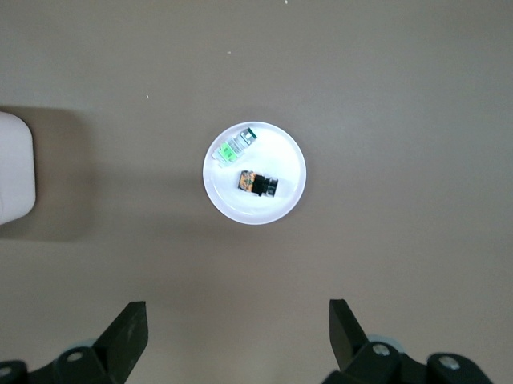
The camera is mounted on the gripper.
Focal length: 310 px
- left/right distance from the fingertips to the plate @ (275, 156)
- 4.5 centimeters right.
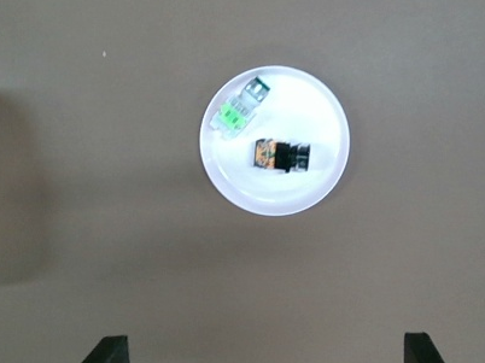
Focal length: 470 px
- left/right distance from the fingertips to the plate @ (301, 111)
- 2.0 centimeters right.
